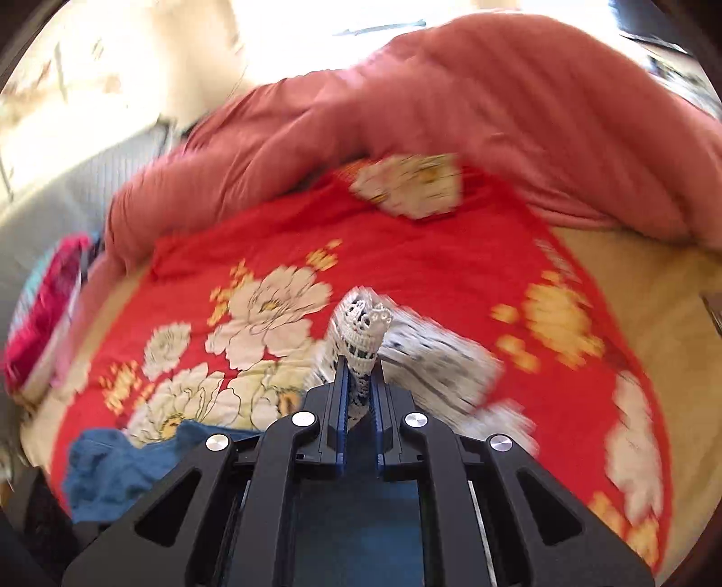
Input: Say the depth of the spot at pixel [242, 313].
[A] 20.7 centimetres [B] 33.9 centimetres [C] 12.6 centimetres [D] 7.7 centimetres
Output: [B]
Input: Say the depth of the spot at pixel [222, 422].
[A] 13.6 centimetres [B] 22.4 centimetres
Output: [B]
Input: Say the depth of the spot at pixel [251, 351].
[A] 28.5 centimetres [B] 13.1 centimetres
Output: [A]
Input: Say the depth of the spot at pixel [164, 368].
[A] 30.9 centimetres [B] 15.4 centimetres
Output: [A]
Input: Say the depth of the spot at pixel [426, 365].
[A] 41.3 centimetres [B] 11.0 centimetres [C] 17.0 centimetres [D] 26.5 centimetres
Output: [C]
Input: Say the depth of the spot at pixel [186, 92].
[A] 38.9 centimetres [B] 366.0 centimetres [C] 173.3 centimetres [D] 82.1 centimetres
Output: [C]
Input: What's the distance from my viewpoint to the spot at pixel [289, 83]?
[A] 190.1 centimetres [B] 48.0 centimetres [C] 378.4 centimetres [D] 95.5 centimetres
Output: [B]
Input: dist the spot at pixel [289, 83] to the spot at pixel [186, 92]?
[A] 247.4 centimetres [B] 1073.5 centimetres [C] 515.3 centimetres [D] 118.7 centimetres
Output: [A]
